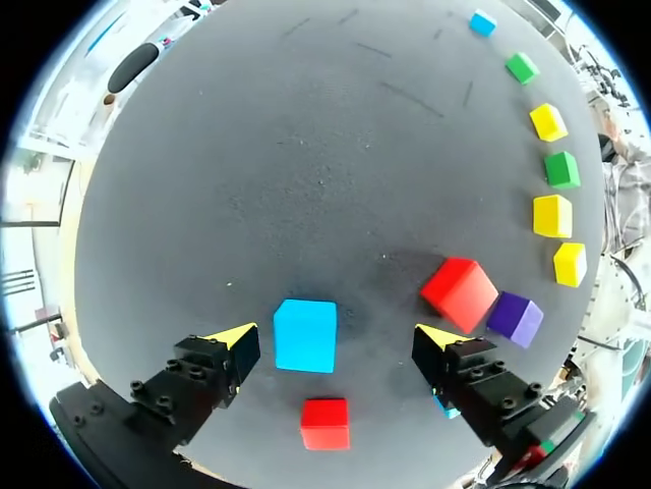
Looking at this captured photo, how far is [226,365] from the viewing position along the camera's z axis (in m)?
0.068

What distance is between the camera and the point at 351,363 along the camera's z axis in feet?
0.410

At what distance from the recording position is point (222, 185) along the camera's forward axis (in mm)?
119

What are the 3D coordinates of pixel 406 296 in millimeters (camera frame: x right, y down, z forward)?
(43, 29, 123)

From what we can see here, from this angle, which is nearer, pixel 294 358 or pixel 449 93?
pixel 294 358

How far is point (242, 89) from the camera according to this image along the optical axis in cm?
11.6

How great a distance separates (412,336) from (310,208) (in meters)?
0.103

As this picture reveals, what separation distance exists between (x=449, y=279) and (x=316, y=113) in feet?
0.419

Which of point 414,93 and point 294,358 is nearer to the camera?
point 294,358

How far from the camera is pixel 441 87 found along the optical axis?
117 mm

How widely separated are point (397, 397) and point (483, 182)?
16.9 cm

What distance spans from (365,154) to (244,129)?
82 millimetres

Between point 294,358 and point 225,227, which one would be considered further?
point 225,227

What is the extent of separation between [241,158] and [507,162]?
0.646 feet

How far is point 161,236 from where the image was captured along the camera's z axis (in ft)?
0.396

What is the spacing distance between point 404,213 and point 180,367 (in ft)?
0.442

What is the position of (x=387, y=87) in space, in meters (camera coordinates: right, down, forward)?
(0.036, -0.115, 0.117)

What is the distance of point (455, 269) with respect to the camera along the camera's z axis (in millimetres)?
106

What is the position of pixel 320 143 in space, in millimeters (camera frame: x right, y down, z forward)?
(-9, -64, 119)

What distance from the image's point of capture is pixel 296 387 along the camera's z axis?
0.413 feet

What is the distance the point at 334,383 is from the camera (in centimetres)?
12.6
